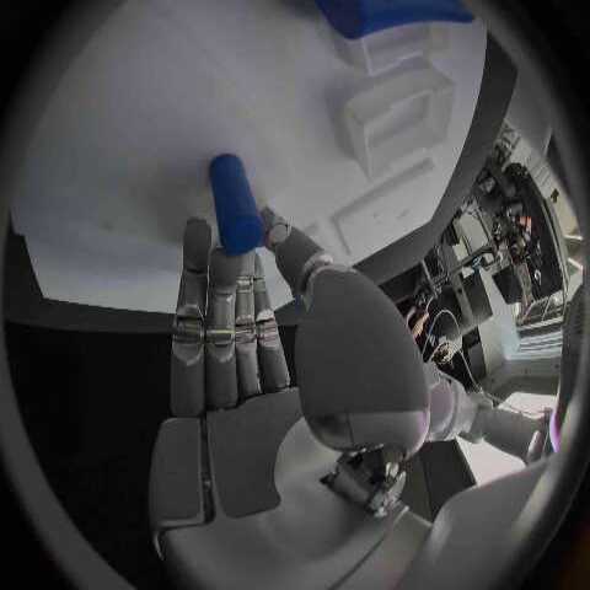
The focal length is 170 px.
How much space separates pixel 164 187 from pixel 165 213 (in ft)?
0.06

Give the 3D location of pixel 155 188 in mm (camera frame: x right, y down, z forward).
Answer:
(-79, -50, 70)

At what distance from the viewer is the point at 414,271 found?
1189 mm

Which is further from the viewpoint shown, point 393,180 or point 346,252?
point 346,252

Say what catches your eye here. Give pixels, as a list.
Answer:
- blue block (389,14)

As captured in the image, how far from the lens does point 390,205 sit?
5.94 inches

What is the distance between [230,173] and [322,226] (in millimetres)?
115

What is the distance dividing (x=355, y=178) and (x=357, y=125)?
5.5cm

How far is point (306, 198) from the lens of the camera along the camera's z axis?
0.12 metres

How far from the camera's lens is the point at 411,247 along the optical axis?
1.110 ft

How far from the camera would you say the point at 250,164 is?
8.5 cm

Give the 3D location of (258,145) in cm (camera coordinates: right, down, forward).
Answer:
(-1.7, -6.6, 7.7)

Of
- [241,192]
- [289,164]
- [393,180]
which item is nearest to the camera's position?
[241,192]

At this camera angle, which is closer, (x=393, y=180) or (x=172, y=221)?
(x=172, y=221)

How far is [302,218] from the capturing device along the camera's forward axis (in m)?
0.14

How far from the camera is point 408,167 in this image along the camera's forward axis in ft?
0.36

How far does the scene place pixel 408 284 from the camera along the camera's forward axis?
4.053 feet

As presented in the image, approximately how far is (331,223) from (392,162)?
8.0 cm
